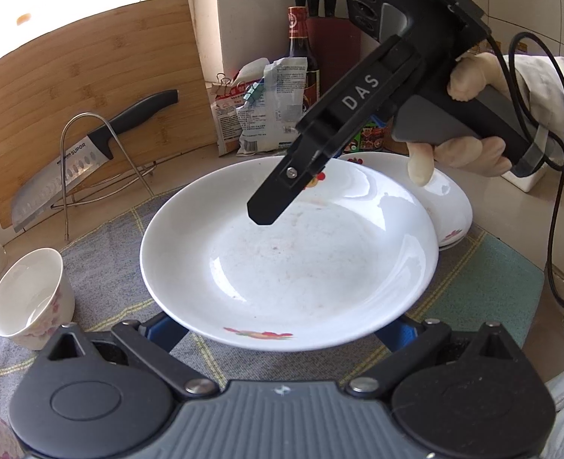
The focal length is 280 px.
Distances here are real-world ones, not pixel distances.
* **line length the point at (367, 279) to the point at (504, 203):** 35.3 centimeters.
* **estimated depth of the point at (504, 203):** 33.3 centimeters.
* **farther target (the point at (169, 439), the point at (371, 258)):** The point at (371, 258).
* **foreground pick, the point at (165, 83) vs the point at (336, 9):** The point at (165, 83).
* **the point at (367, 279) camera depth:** 15.3 centimeters.
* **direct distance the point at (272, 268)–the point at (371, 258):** 6.0 centimeters.
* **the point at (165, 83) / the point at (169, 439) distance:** 39.7 centimeters.
